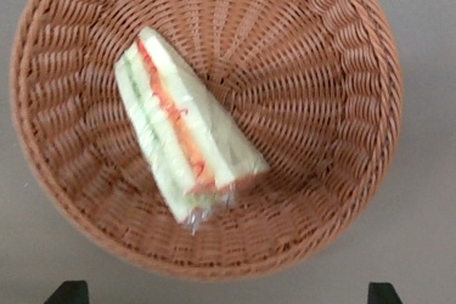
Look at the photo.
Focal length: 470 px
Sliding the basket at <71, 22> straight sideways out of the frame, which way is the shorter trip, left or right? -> left
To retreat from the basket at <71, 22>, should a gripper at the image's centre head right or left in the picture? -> right
